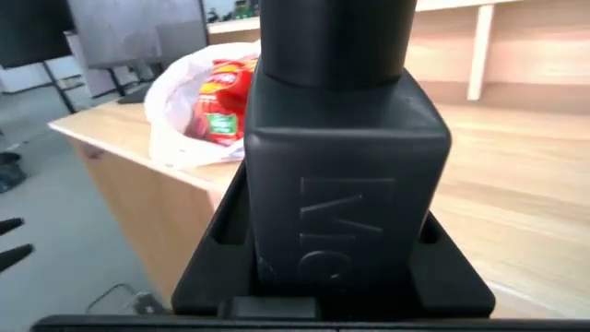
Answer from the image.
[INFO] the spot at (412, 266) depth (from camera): 2.9in
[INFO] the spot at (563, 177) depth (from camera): 12.4in
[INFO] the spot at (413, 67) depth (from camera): 26.1in
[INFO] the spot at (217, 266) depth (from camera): 2.8in
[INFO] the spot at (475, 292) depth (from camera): 2.7in
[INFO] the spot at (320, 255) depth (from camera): 2.6in
